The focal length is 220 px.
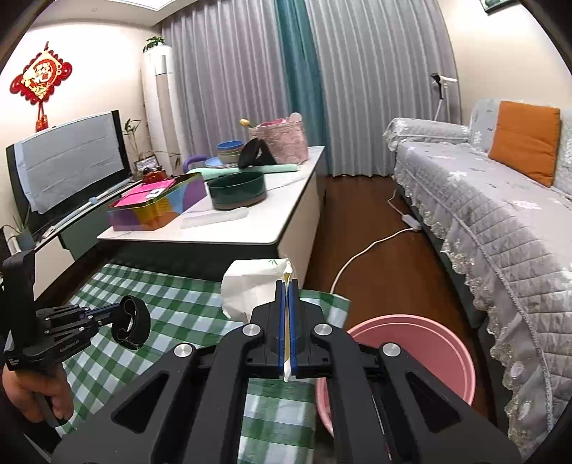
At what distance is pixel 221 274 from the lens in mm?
411

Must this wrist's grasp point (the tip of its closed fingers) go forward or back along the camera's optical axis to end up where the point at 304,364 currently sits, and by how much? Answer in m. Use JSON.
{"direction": "back", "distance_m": 0.062}

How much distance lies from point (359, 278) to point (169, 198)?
2.382 ft

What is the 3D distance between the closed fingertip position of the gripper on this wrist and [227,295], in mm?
121

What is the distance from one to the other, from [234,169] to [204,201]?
26.4cm

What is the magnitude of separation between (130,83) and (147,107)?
1.167 feet

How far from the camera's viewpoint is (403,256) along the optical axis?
0.894m

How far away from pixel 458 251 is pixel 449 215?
149 mm

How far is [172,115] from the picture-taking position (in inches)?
67.44

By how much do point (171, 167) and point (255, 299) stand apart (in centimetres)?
207.7

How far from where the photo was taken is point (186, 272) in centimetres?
43.9

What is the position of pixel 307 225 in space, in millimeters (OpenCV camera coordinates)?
(64, -27, 658)

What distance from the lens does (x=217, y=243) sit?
0.374 metres

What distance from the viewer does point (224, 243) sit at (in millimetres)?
370

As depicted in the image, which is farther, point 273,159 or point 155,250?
point 273,159

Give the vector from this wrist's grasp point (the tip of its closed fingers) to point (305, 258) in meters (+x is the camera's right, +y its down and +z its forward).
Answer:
(0.057, 0.034, 0.507)

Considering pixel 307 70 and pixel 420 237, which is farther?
pixel 307 70

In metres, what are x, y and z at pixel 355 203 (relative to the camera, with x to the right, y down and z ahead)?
(0.495, -0.218, 1.488)

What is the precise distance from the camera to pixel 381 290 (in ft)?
2.459

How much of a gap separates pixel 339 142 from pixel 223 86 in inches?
52.73

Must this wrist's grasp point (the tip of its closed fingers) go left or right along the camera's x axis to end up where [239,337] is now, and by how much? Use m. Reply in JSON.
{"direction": "left", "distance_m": 0.019}

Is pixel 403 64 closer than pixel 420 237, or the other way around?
pixel 420 237

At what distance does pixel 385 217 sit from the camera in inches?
49.08

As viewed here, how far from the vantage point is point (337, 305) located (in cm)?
36.1

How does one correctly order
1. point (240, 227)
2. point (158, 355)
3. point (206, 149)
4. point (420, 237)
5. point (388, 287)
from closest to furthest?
point (158, 355) → point (240, 227) → point (388, 287) → point (420, 237) → point (206, 149)

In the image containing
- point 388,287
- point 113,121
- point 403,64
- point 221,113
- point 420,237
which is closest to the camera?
point 388,287

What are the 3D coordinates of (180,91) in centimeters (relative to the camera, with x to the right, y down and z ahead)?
(-116.5, -158.7, 184.9)
